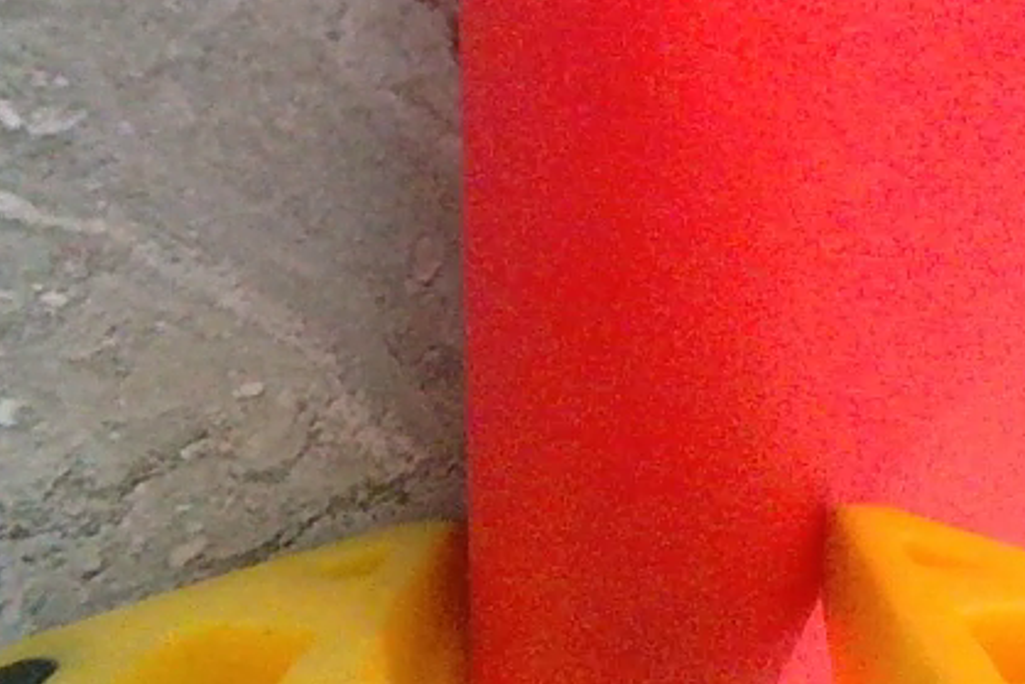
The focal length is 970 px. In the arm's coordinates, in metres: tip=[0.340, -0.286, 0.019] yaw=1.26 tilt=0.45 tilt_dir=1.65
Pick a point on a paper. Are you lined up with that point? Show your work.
Paper: pixel (832, 99)
Where the gripper would land: (636, 562)
Error right in the image ~ 0.013 m
Error up in the image ~ 0.046 m
Image right, in the arm's axes = (cos(yaw), sin(yaw)) = (cos(1.26), sin(1.26)) = (0.306, 0.952)
Image up, in the arm's axes = (-sin(yaw), cos(yaw)) = (-0.952, 0.306)
Move = error right * image right + error up * image up = 0.013 * (0.306, 0.952) + 0.046 * (-0.952, 0.306) = (-0.040, 0.026) m
Target = tip + move = (0.340, -0.286) + (-0.040, 0.026) = (0.300, -0.260) m
Length of the move = sqrt((-0.040)**2 + 0.026**2) = 0.048 m
Lined up (within 0.02 m)? 0.048 >= 0.02, so no
